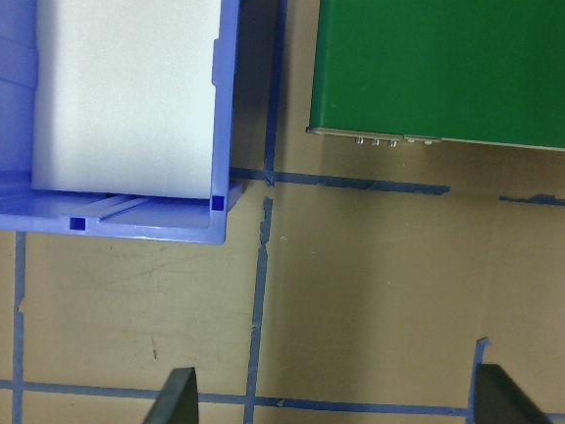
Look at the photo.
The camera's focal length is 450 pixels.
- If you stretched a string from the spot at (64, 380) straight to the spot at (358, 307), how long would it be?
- 31.4cm
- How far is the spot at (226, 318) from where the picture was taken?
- 46.8cm
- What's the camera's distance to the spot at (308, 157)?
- 44.5cm
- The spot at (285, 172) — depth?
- 44.8cm
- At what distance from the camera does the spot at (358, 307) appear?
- 46.6cm
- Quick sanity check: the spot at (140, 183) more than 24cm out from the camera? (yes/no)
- yes
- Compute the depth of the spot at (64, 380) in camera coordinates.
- 47.7cm
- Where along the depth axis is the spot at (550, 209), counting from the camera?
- 45.1cm
